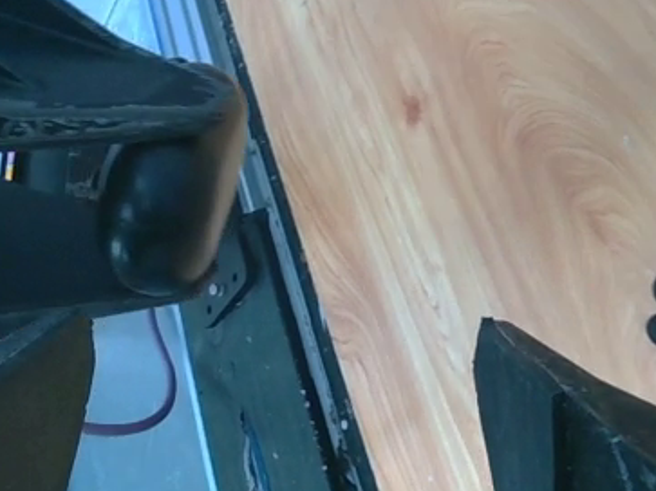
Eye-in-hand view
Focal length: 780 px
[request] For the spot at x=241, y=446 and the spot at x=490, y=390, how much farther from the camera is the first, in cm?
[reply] 36.1 cm
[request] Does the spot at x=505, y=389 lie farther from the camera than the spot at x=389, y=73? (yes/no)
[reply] no
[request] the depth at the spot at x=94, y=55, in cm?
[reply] 15.9 cm
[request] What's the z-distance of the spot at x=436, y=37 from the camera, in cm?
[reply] 38.3 cm
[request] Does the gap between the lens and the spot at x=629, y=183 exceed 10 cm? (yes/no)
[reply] yes
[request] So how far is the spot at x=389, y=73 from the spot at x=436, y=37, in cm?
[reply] 3.7 cm
